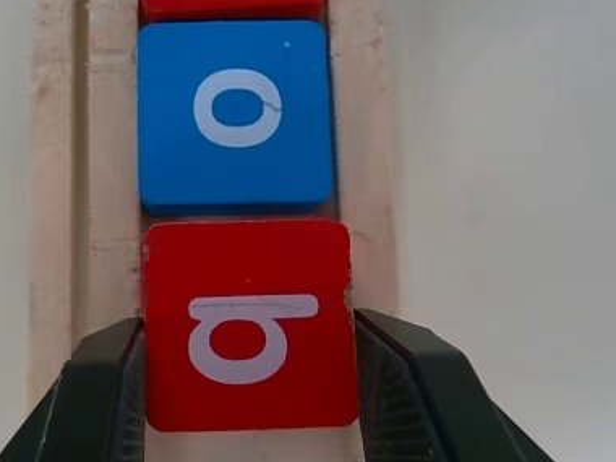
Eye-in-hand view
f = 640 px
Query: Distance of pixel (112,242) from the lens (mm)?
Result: 106 millimeters.
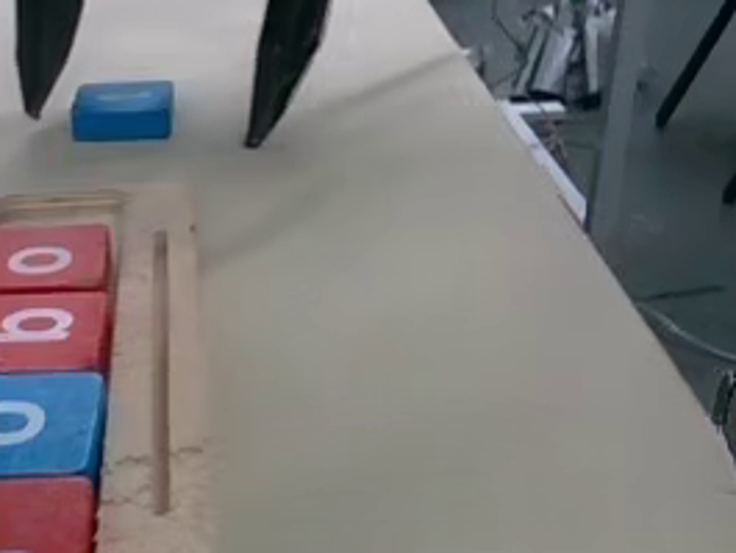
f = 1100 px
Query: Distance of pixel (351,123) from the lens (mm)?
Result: 401 millimeters.
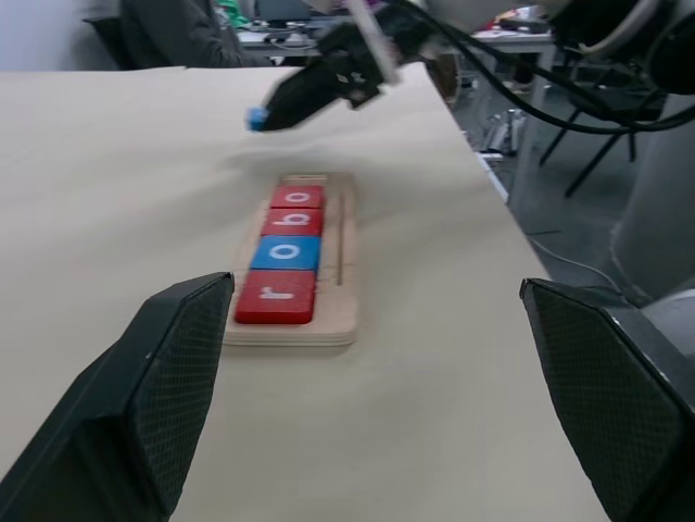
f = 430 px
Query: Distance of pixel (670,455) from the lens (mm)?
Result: 57 millimeters.
